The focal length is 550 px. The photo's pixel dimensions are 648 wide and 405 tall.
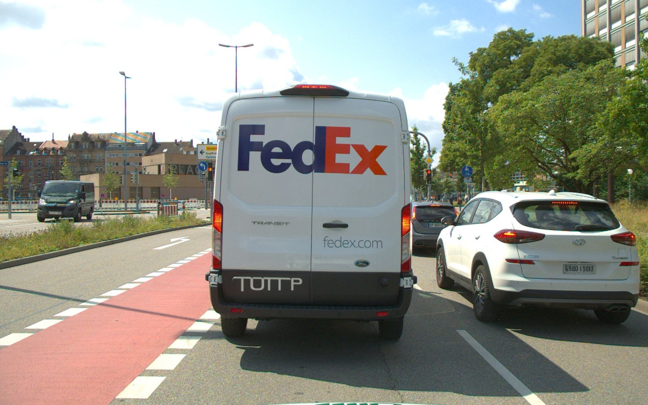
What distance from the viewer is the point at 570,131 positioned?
31.5 meters

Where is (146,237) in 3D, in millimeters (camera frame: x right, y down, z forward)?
(-6244, 1183, 19423)

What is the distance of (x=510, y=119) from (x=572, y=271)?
2545 centimetres

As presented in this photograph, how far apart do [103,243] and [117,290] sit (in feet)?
25.4

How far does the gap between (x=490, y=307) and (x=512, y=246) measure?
835mm

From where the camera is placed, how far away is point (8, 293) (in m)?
8.59

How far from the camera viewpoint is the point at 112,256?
13779 mm

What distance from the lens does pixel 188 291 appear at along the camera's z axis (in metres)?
9.01

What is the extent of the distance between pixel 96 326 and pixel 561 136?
3261 cm

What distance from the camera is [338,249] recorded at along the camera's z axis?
512cm

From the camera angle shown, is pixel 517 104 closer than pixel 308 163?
No

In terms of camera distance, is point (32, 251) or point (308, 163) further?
point (32, 251)

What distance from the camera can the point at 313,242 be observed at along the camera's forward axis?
5158 mm

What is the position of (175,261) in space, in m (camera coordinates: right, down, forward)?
(-3.53, 1.33, 13.14)

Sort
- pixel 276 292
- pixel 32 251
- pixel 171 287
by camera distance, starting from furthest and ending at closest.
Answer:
1. pixel 32 251
2. pixel 171 287
3. pixel 276 292

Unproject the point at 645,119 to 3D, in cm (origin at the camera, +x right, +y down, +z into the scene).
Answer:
(1018, -249, 1730)

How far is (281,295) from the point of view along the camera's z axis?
16.7ft

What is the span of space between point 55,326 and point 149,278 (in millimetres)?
3798

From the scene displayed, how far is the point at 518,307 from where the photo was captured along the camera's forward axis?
7.01 m

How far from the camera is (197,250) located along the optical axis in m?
15.7

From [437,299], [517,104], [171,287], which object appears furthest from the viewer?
[517,104]

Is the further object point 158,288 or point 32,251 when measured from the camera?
point 32,251

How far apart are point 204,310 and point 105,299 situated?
1749mm
